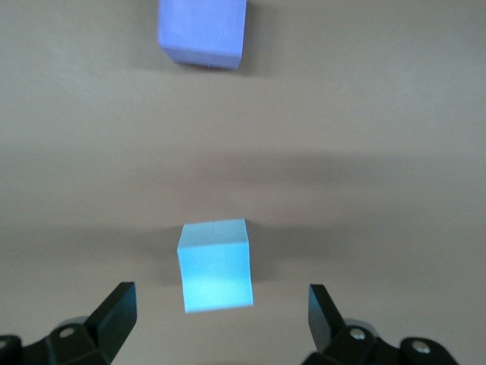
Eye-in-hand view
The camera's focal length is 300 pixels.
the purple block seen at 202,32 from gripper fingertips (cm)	17
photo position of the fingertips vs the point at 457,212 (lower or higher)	lower
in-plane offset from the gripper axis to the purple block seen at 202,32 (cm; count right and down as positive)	-2, -16
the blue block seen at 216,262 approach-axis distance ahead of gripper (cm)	8
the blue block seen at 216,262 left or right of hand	left
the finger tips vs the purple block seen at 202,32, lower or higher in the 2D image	lower
